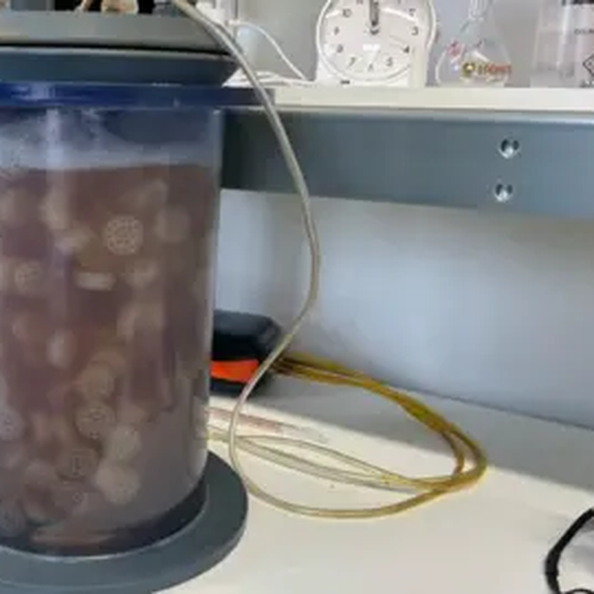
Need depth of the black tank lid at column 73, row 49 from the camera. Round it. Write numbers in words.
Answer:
Ninety-six centimetres.
